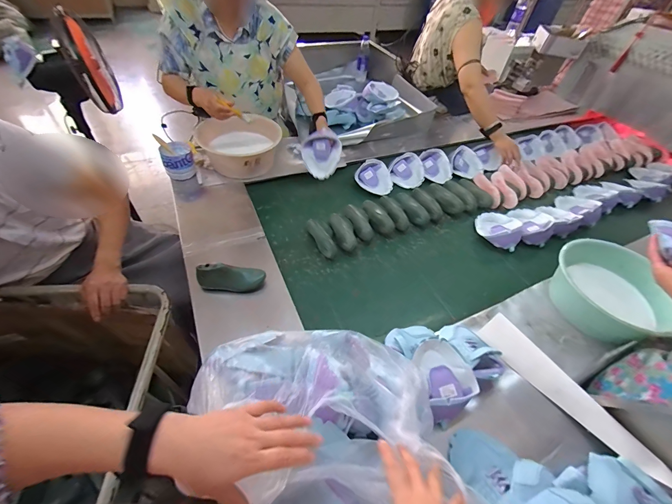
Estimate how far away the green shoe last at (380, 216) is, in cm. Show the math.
Opposite edges: (365, 200), (390, 235)
Real size: about 15.2 cm
Size in pixels = sqrt((390 - 365)^2 + (235 - 200)^2) = 43 px
Focal length: about 300 px
Depth = focal length * real size / size in pixels = 300 * 15.2 / 43 = 106.0 cm
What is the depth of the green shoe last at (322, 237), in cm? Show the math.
Opposite edges: (309, 219), (333, 258)
Real size: about 14.8 cm
Size in pixels = sqrt((333 - 309)^2 + (258 - 219)^2) = 46 px
Depth = focal length * real size / size in pixels = 300 * 14.8 / 46 = 96.5 cm
